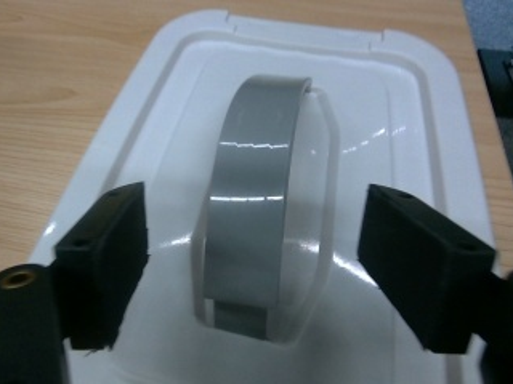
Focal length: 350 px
What's the depth to the grey arched handle @ <250, 170>?
1: 2 in
2: 4 in
3: 3 in
2: 4 in
Quick check: width of the grey arched handle @ <250, 170>? Round it.
1 in.
Work out how long the grey arched handle @ <250, 170> is.
1: 8 in
2: 15 in
3: 4 in
4: 31 in
3: 4 in
